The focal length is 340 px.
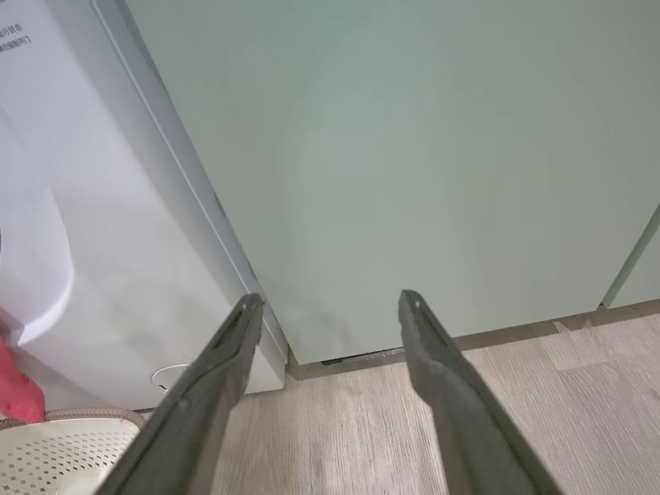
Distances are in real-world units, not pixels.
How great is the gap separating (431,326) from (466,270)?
295 mm

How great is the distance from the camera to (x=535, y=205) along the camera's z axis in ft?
1.016

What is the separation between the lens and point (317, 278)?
342 mm

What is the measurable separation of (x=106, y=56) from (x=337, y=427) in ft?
1.587

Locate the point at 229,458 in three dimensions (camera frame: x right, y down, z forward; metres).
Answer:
(-0.142, 0.298, 0.465)

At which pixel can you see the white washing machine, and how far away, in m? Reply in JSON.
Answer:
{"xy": [93, 205], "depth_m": 0.252}

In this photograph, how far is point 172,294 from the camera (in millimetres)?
329

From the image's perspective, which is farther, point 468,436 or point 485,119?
point 485,119

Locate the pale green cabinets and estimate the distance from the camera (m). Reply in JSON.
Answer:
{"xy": [438, 172], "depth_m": 0.273}

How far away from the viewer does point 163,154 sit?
245mm

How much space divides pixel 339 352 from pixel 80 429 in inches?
13.47

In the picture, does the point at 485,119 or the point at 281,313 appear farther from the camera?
the point at 281,313

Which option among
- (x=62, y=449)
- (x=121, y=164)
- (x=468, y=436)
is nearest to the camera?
(x=468, y=436)

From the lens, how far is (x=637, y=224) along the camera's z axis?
34.2cm

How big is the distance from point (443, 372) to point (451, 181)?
0.233m

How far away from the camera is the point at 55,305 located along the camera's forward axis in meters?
0.342

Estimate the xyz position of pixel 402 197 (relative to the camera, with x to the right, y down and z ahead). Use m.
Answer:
(0.061, -0.042, 0.286)

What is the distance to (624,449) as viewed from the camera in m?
0.393

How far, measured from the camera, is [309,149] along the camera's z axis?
0.813 feet
